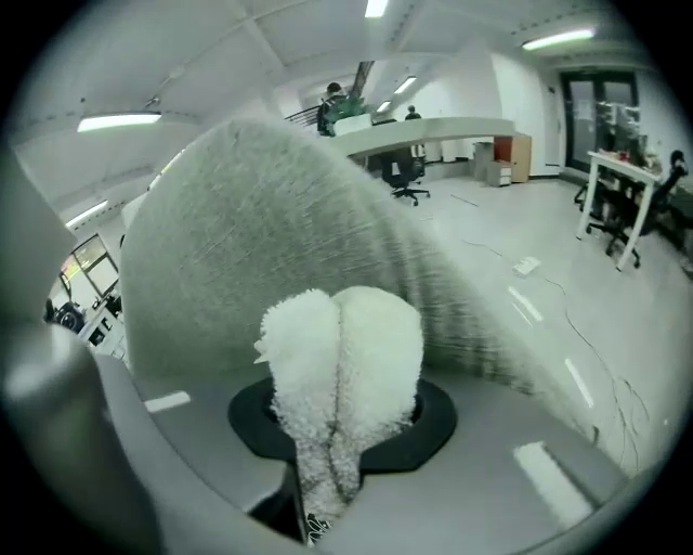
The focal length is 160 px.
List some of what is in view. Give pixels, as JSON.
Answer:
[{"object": "fluffy white cloth", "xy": [343, 348]}]

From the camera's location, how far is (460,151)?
2.711 metres

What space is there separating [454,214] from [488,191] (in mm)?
1115

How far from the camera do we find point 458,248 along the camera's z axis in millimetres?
1136

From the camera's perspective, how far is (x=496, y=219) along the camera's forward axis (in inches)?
50.17

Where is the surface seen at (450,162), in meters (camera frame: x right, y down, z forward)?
(2.349, -2.436, 2.940)

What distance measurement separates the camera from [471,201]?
173.3 centimetres

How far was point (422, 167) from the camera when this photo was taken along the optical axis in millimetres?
1859

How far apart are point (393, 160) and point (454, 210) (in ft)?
3.054

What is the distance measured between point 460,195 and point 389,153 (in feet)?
3.968

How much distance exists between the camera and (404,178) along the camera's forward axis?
1.840 meters

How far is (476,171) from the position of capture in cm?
220.8

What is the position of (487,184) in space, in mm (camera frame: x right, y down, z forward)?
(2385, -1440, 2077)

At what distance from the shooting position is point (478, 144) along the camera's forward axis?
6.153ft
